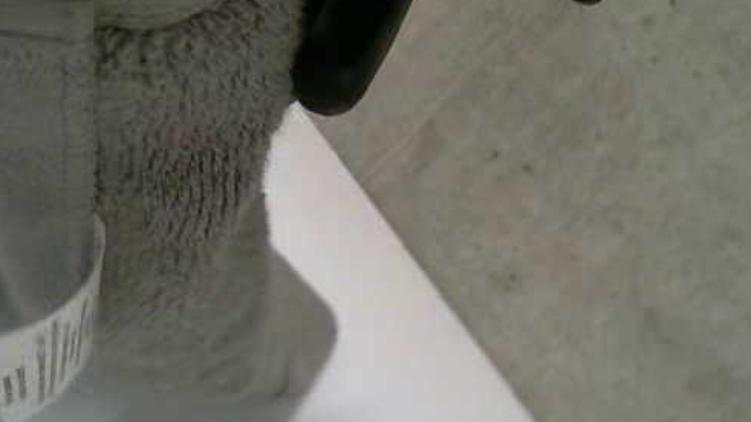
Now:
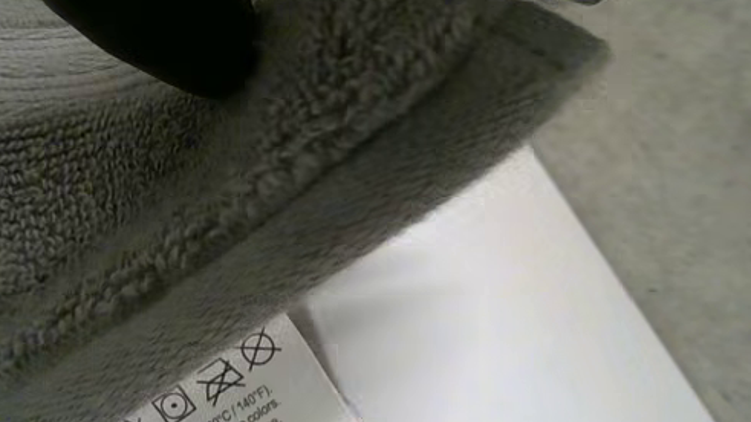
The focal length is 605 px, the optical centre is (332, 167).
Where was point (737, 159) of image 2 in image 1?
[644, 349]
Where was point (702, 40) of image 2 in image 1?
[602, 246]
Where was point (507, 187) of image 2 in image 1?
[456, 388]
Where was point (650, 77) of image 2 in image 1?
[565, 276]
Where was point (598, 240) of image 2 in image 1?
out of view
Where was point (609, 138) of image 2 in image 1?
[537, 328]
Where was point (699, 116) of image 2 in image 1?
[608, 311]
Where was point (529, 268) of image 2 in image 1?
out of view
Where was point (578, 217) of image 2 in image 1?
[519, 401]
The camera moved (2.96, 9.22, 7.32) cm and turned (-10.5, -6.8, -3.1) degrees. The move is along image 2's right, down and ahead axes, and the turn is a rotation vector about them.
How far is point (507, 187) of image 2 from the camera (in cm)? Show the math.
In image 1: (456, 388)
Lens distortion: small
Corrected for the turn = (456, 388) rotated by (10.5, 6.8, 3.1) degrees = (516, 282)
Parallax in y = 282 − 187 = 95 px
Pixels from centre = 282 − 167 = 115 px
Depth = (focal length × move down − pixels from centre × move ahead) ÷ parallax = (605 × 9.22 − 115 × 7.32) ÷ 95 = (5578.1 − 841.8) ÷ 95 = 4736.3 ÷ 95 = 49.9 cm
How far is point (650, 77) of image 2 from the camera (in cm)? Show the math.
In image 1: (565, 276)
Lens distortion: small
Corrected for the turn = (565, 276) rotated by (10.5, 6.8, 3.1) degrees = (643, 182)
Parallax in y = 182 − 77 = 105 px
Pixels from centre = 182 − 167 = 15 px
Depth = (focal length × move down − pixels from centre × move ahead) ÷ parallax = (605 × 9.22 − 15 × 7.32) ÷ 105 = (5578.1 − 109.8) ÷ 105 = 5468.3 ÷ 105 = 52.1 cm
